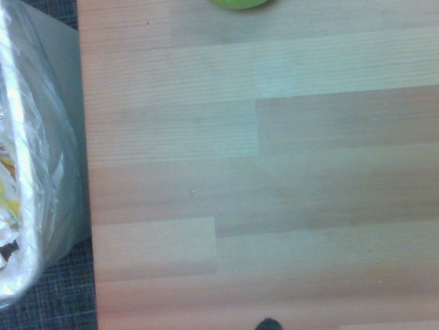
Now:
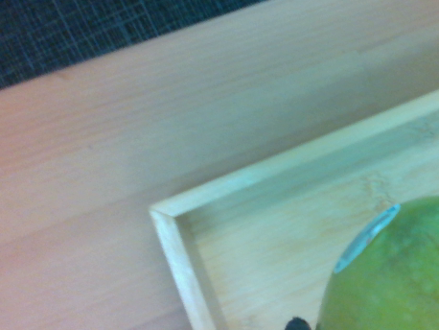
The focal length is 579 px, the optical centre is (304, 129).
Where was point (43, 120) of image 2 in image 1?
out of view
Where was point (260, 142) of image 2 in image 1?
out of view
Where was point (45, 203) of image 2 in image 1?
out of view
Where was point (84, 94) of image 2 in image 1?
out of view
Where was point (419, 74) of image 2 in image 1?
out of view
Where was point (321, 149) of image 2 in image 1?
out of view
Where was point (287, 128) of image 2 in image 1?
out of view
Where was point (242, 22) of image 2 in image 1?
out of view
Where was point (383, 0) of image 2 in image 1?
out of view
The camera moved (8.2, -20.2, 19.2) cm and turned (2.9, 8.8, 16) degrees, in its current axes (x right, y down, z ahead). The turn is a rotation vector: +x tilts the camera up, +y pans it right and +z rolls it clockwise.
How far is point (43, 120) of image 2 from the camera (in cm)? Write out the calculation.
In image 1: out of view, so can't triangulate
Depth by eye ≈ 25.5 cm
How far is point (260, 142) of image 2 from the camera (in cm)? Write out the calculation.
In image 1: out of view, so can't triangulate
Depth by eye ≈ 26.2 cm
